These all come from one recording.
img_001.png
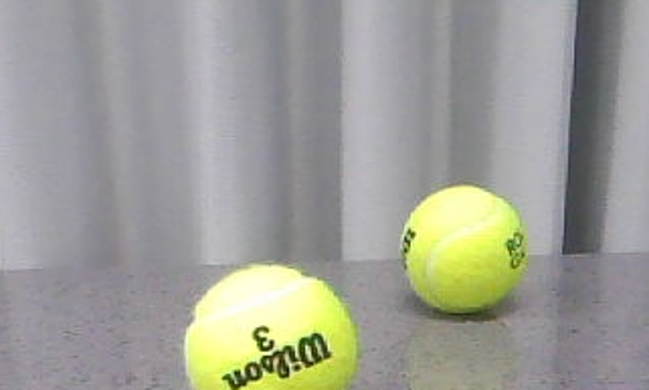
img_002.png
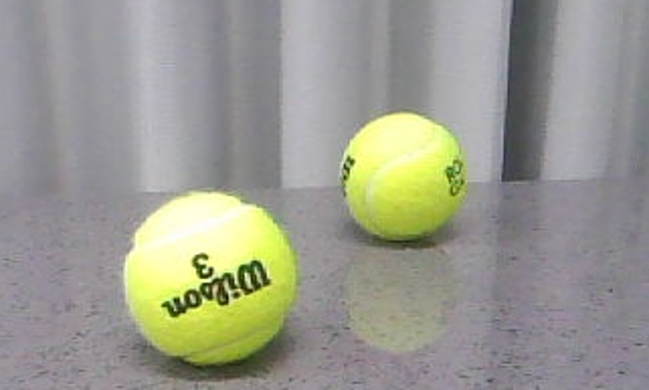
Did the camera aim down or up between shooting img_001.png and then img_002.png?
Down
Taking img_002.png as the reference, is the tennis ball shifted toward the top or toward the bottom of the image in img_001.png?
Toward the bottom
